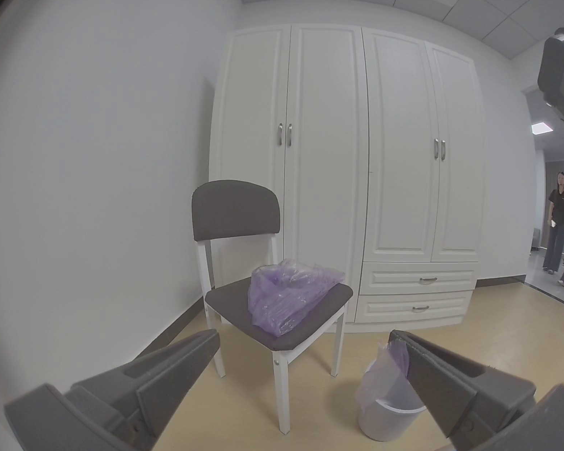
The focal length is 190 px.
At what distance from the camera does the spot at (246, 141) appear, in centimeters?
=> The depth is 88.9cm.
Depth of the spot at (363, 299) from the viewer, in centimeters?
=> 88.7cm, roughly.
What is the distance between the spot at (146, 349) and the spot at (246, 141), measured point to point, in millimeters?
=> approx 1106mm
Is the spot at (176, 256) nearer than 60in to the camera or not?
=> yes
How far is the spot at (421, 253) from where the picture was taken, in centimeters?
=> About 81.1cm from the camera.
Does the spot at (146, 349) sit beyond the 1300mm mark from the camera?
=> no
